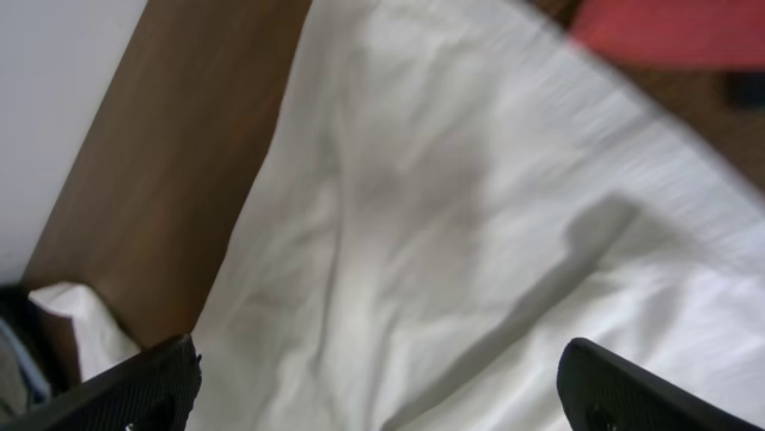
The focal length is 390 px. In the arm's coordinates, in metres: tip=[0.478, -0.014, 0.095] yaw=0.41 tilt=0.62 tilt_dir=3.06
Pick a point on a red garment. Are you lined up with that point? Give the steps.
Red garment: pixel (678, 34)
Going straight down, the gripper lands at: (498, 262)
Offset right in the picture ~ 0.059 m
Offset up in the picture ~ 0.090 m
Picture right, in the arm's axes = (cos(yaw), sin(yaw)) = (cos(0.41), sin(0.41)) = (0.917, 0.399)
Picture up, in the arm's axes = (-sin(yaw), cos(yaw)) = (-0.399, 0.917)
Move = offset right * picture right + offset up * picture up = 0.059 * (0.917, 0.399) + 0.090 * (-0.399, 0.917) = (0.018, 0.106) m
Goal = tip + move = (0.478, -0.014) + (0.018, 0.106) = (0.496, 0.092) m
Length of the move = sqrt(0.018**2 + 0.106**2) = 0.108 m
Lined up (within 0.02 m)? 0.108 >= 0.02, so no
